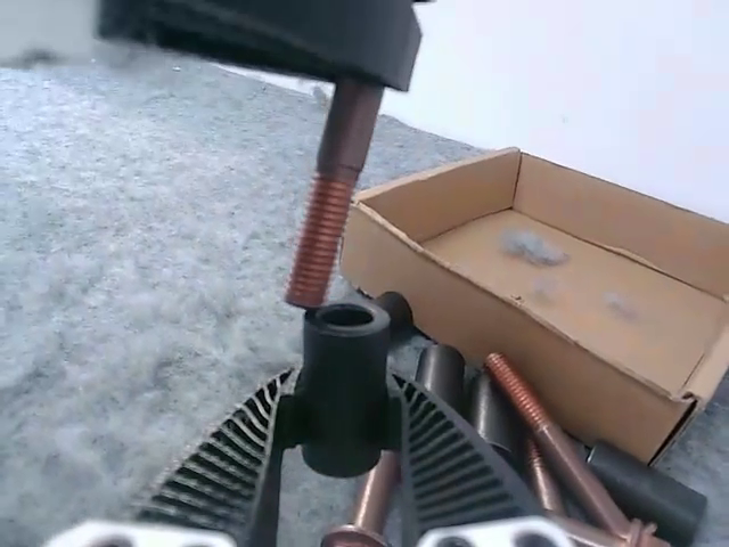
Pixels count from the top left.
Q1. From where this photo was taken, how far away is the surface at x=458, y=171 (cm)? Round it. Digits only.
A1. 28

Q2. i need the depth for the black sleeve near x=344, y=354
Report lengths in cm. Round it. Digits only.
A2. 10

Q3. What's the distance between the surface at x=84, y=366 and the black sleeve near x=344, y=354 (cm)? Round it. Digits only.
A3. 14

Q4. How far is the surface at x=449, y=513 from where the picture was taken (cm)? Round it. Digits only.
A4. 8

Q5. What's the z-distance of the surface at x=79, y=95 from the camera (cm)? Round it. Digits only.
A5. 43

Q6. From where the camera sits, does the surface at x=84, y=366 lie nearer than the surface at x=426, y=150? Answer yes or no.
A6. Yes.

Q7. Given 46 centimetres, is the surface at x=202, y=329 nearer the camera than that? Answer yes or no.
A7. Yes.

